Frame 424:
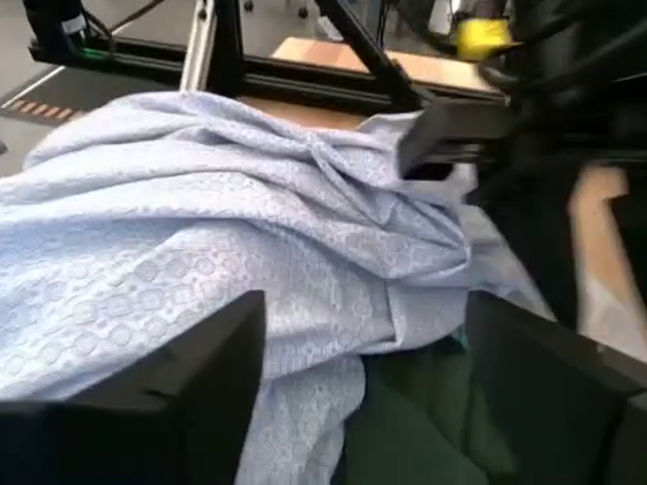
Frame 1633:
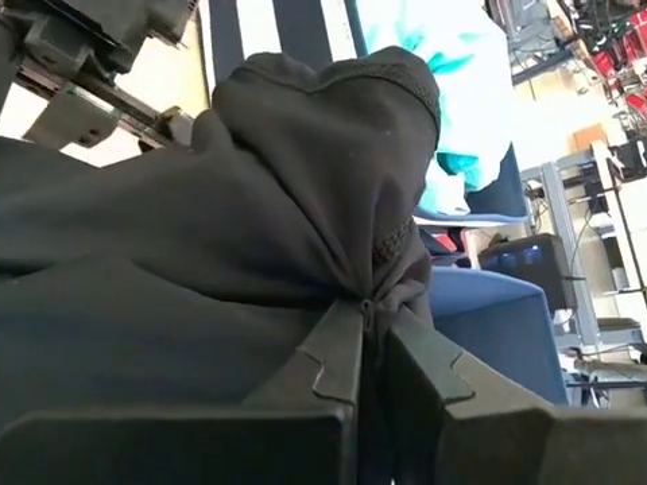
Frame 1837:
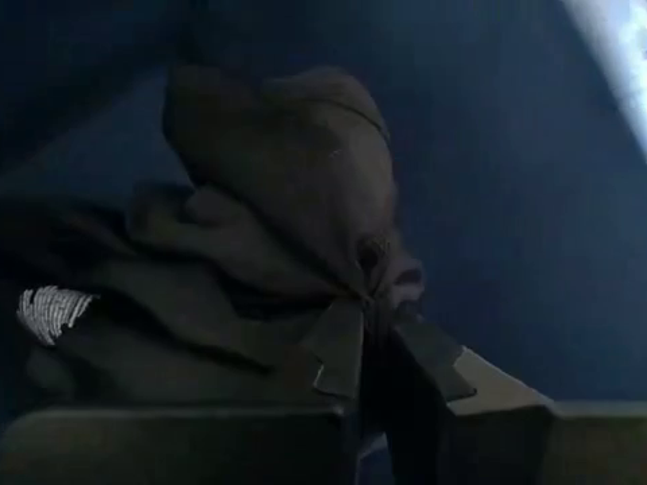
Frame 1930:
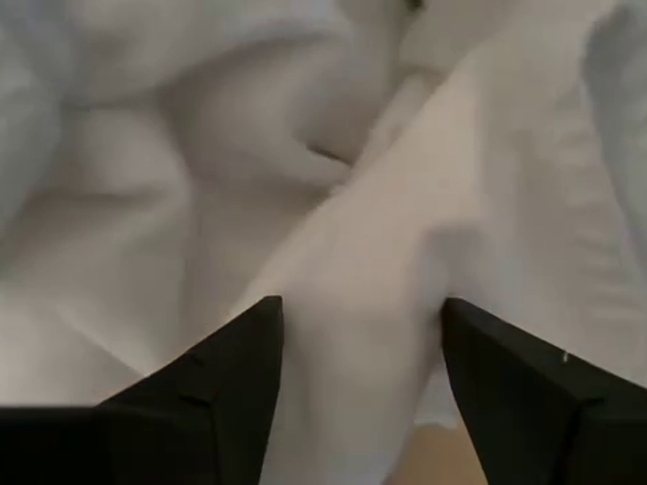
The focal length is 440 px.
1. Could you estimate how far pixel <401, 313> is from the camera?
102mm
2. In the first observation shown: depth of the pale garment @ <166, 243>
174mm
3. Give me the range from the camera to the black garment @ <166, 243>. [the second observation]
119mm
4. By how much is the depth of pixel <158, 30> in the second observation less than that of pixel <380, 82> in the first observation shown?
315mm
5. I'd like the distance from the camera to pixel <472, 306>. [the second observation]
505mm
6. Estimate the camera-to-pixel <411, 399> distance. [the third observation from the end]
71mm
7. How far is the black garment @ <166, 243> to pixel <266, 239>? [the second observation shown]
29mm
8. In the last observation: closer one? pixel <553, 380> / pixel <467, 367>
pixel <553, 380>
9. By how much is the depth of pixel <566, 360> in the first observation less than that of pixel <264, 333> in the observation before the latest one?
42mm
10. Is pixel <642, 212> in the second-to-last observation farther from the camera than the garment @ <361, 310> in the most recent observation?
yes
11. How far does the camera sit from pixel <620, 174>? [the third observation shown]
181mm
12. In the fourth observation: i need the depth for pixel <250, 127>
134mm
